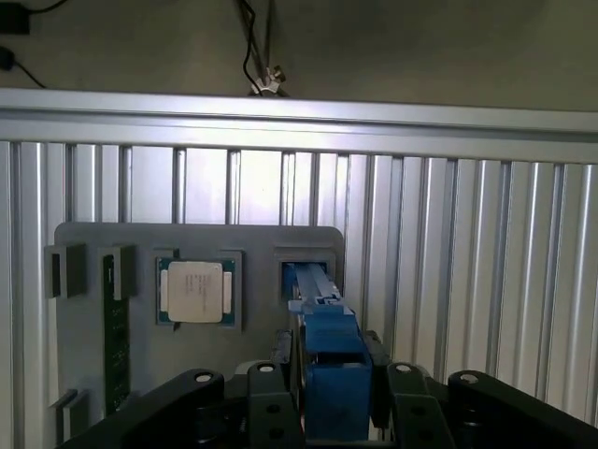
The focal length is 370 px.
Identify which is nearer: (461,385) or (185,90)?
(461,385)

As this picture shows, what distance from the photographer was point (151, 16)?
3.479 feet

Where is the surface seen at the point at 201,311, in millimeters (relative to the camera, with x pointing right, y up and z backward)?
(-66, -57, -250)

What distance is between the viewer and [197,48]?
1067mm

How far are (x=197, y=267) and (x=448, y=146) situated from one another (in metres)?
0.20

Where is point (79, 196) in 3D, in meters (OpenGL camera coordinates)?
(-0.159, 0.023, -0.265)

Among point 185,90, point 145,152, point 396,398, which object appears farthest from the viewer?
point 185,90

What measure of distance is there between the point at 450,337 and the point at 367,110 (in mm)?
179

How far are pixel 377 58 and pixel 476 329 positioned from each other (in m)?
0.98

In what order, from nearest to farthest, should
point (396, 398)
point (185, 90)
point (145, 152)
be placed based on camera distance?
point (396, 398) < point (145, 152) < point (185, 90)

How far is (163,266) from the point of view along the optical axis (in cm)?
25.2

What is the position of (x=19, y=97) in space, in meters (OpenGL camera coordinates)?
(-0.198, 0.093, -0.258)

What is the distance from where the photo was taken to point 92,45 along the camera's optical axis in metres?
1.06

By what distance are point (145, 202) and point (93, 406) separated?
153mm

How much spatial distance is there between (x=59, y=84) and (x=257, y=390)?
128.0 cm

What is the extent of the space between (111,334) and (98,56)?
1097 millimetres

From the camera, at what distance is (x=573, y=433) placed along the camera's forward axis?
76 millimetres

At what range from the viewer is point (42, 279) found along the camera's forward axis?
268 millimetres

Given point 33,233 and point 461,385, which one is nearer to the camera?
point 461,385

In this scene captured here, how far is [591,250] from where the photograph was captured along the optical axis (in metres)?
0.27

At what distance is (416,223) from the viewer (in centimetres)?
27.1

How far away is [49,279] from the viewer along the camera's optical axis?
9.29 inches

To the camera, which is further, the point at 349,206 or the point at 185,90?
the point at 185,90
